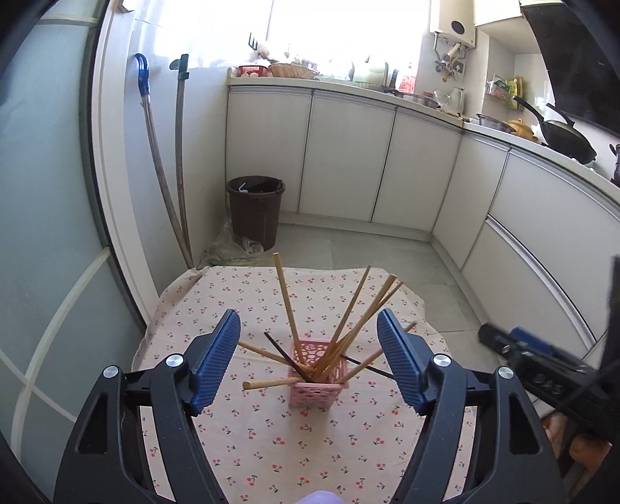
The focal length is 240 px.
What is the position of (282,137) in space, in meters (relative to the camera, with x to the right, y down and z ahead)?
(-0.132, -0.555, 1.048)

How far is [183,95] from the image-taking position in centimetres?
42.1

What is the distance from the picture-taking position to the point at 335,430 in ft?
0.957

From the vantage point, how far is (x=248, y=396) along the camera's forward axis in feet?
1.063

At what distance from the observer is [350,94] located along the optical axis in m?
0.923

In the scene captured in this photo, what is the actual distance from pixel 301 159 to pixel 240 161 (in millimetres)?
309

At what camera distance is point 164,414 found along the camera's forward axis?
5.0 cm

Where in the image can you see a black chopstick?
[285, 355]

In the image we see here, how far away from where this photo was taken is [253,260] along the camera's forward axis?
0.987 m

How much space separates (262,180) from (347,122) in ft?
1.634

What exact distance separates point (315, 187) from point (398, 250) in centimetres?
57.2

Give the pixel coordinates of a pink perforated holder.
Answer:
(318, 382)

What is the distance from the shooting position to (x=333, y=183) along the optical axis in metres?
1.184

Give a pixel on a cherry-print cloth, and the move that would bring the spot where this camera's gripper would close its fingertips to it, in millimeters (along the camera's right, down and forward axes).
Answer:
(271, 446), offset (-55, 245, 128)

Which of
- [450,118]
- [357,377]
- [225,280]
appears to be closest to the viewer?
[357,377]

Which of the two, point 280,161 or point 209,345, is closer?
point 209,345

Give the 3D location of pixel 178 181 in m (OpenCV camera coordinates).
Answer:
(-0.352, -0.191, 0.551)

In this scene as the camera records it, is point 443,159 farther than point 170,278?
Yes

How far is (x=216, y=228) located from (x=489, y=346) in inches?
45.35

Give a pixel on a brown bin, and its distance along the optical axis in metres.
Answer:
(256,211), 0.965 metres

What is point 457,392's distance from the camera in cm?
6.1
